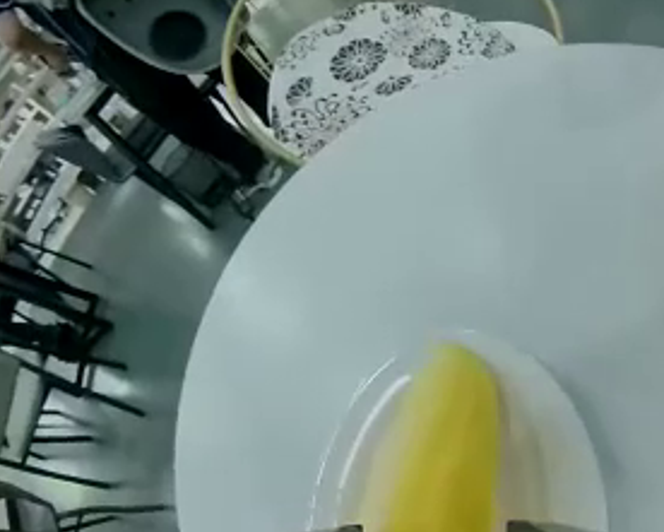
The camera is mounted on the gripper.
> Estimate the real-world distance between the plate at pixel column 571, row 451 and the point at column 109, row 388. I need it in cm. Reply in plain English.
approx 211.0 cm
> what depth is the plate at pixel column 571, row 451 at
I need it in cm. Reply in plain English.
It's roughly 10.5 cm from the lens.
> The point at column 198, row 383 is how far from the point at column 388, row 234? I need it in cm. Reply in plain English.
Around 17.2 cm.
> Say the depth of the point at column 186, row 181. I need it in cm. Reply in plain English.
Depth: 179.9 cm.
